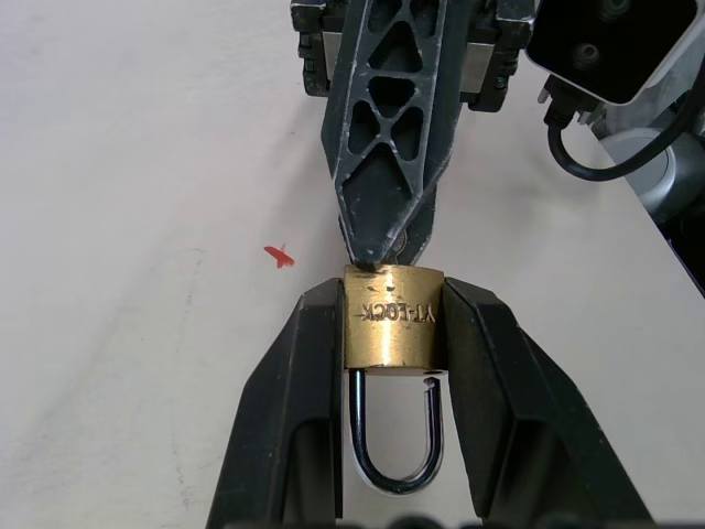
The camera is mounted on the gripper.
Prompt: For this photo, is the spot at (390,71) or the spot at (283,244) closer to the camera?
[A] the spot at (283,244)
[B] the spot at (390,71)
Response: [B]

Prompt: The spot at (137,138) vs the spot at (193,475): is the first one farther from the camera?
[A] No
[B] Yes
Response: [B]

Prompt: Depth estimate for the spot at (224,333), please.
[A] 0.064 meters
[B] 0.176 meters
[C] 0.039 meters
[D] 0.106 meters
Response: [B]

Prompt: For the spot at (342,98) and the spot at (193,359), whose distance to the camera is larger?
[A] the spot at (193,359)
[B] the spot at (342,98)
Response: [A]

